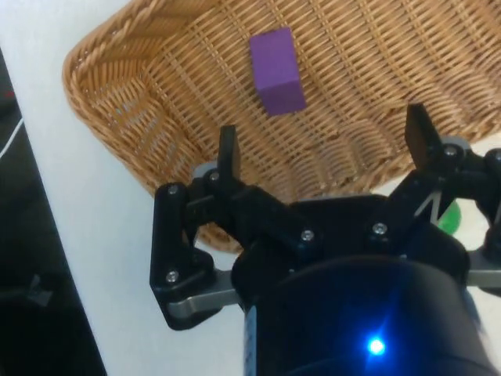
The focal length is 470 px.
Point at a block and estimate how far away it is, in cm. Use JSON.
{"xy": [277, 81], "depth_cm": 32.1}
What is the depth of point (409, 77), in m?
0.341
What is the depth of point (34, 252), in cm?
154.6
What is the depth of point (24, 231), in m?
1.521
